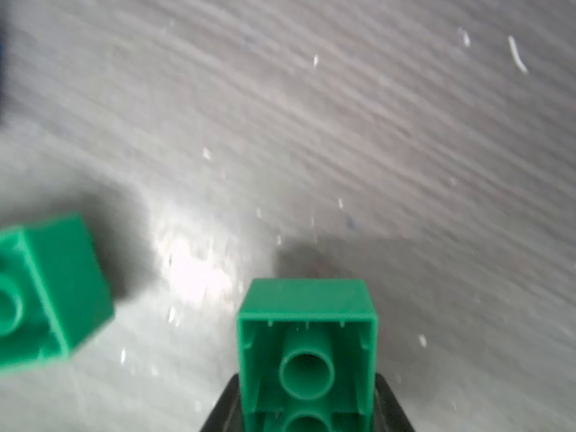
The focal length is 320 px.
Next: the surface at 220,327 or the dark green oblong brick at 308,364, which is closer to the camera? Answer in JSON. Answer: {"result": "dark green oblong brick at 308,364"}
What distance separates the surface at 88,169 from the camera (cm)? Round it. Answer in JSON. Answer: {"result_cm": 10}
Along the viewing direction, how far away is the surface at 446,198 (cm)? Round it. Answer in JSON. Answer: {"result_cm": 9}
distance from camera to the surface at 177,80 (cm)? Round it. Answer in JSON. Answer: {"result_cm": 9}
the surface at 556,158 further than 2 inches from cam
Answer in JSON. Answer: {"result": true}
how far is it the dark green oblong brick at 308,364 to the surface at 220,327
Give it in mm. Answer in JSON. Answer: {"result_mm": 34}
